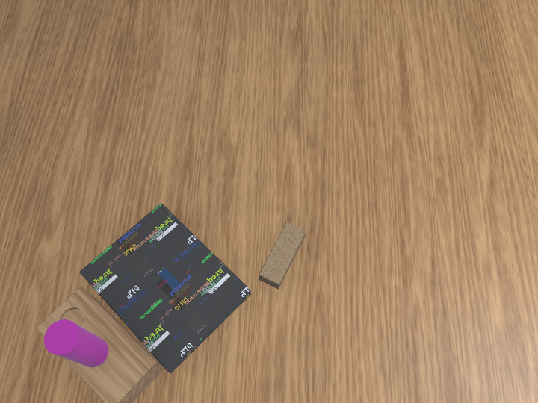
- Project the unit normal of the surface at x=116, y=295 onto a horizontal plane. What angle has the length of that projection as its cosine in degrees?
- 90°.
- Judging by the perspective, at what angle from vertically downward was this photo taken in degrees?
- 25°.
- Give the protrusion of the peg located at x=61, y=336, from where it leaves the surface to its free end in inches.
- 2.6 inches.
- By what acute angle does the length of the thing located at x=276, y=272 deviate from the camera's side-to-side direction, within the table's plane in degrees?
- 63°.
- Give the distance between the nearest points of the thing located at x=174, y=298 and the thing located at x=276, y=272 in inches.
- 0.6 inches.
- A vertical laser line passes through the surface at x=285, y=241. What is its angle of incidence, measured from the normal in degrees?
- 0°.
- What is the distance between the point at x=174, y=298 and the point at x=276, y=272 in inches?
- 3.5 inches.
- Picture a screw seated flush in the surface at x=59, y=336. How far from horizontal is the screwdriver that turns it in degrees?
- 90°.
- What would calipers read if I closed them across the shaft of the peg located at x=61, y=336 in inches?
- 0.9 inches.
